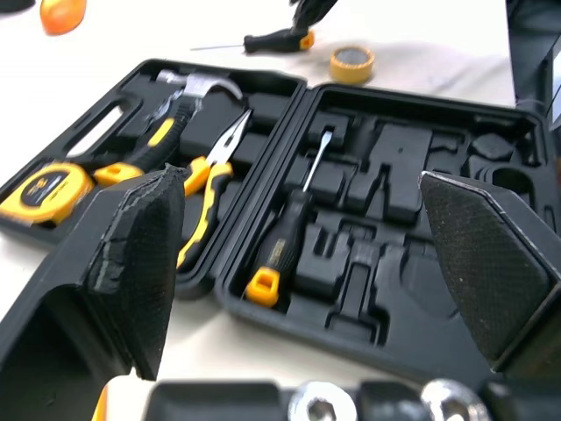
Of the two, pixel 458,53 and pixel 109,132, which one is farther back?
Answer:
pixel 458,53
Of the two, pixel 379,108 and pixel 204,273, which one is farther back?
Answer:
pixel 379,108
Of the two, pixel 250,99 and pixel 83,183, which one is farther back?
Answer:
pixel 250,99
How far apart are pixel 109,132 and pixel 83,183 in real space, point to point? A rough figure will do.
Answer:
approximately 0.07 meters
How distant is pixel 44,168 from pixel 204,273? A rough figure will do.
Answer:
approximately 0.17 meters
please estimate depth for pixel 44,168
A rough figure will do.
Answer:
approximately 0.26 meters
Q: distance between pixel 379,108 and pixel 250,99? A rough figure will do.
Answer:
approximately 0.11 meters
